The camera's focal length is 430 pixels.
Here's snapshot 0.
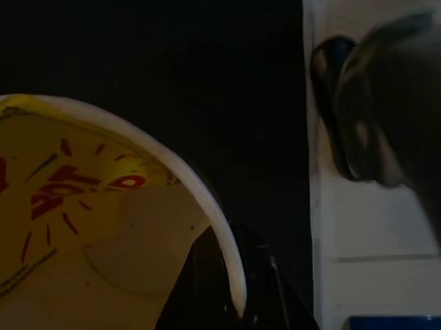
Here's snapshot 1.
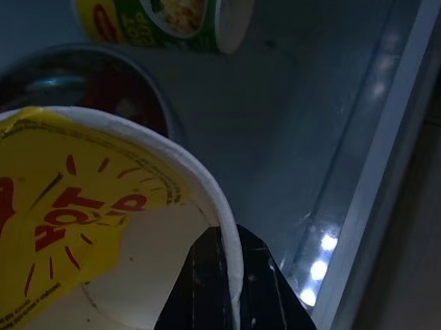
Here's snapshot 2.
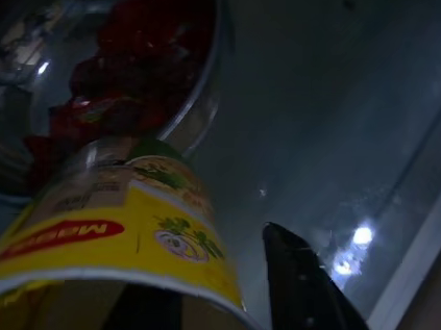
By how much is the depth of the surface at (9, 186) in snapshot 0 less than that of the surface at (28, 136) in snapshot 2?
146 mm.
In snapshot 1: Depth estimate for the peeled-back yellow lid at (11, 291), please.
106 mm.
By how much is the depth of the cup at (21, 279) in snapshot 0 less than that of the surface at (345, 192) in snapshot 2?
115 mm.
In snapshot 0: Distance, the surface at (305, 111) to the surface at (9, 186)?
556 mm.
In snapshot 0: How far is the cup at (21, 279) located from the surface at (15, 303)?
7 mm.
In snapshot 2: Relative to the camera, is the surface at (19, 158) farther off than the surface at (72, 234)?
Yes.
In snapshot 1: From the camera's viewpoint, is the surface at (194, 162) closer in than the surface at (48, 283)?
Yes.
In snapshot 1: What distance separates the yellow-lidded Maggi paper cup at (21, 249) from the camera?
106 mm.
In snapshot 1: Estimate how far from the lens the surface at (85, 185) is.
105 mm.
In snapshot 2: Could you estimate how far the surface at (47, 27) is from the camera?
256 mm.
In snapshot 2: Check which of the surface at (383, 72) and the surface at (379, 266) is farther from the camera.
The surface at (383, 72).
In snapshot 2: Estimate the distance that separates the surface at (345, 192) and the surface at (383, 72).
70 mm.
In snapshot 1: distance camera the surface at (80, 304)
132 mm.
